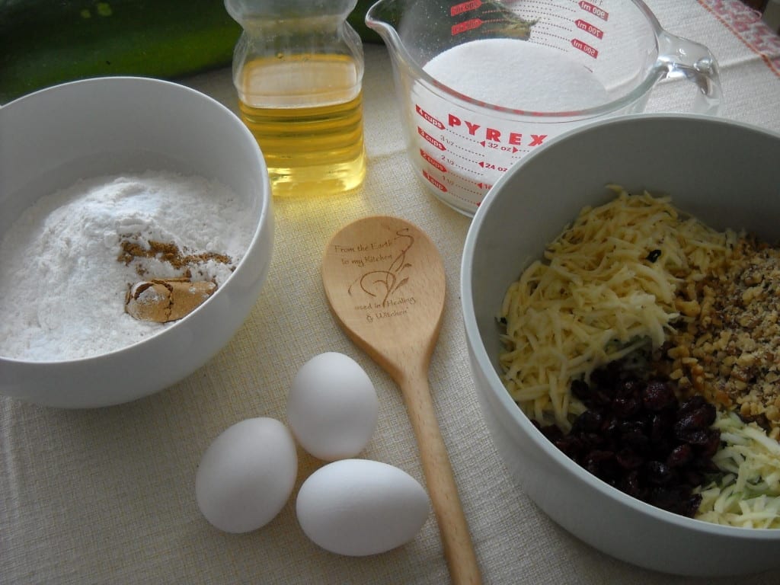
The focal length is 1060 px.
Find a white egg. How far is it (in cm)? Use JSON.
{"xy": [361, 506], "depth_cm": 47.8}
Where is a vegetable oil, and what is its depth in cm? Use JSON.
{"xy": [305, 121], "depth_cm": 62.6}
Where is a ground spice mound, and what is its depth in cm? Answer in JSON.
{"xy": [166, 256], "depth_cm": 54.1}
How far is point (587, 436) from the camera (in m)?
0.50
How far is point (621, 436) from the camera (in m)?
0.50
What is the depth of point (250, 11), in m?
0.62
